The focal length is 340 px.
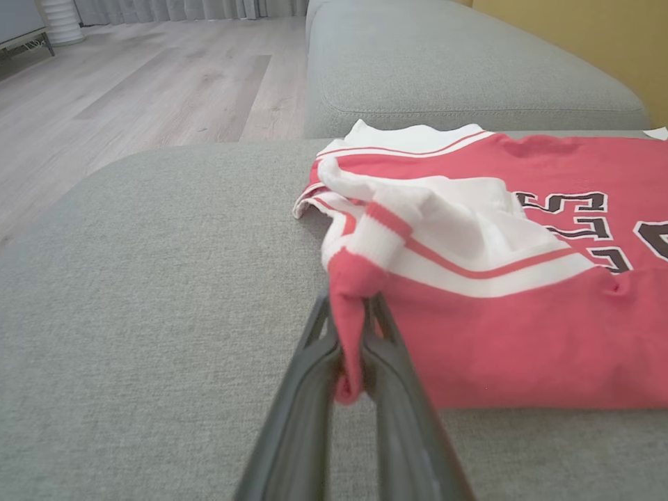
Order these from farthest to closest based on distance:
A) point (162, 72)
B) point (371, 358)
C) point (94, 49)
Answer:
point (94, 49) → point (162, 72) → point (371, 358)

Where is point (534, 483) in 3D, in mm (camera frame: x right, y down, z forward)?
(72, 84, 112)

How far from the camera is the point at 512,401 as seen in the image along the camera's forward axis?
120mm

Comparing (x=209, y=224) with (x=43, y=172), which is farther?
(x=43, y=172)

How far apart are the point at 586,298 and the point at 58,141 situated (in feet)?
5.318

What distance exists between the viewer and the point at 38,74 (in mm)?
1961

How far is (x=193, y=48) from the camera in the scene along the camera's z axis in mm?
2248

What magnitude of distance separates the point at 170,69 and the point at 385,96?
73.72 inches

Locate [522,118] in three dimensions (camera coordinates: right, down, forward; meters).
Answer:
(0.279, -0.196, 0.495)

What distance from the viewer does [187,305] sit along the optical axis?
0.182 meters

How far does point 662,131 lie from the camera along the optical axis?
332 millimetres

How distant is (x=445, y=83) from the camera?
1.695 feet

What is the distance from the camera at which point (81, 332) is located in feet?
0.577

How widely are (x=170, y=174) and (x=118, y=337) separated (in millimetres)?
175

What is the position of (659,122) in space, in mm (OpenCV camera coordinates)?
(554, -221, 542)

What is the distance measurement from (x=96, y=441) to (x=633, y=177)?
367mm

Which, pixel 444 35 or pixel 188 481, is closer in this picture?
pixel 188 481

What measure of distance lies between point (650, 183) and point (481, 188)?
16.9 cm

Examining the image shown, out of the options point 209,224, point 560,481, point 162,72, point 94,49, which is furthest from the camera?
point 94,49

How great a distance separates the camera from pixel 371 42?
0.677 meters

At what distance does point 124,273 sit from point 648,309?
0.915ft

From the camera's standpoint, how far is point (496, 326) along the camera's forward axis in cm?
12.9
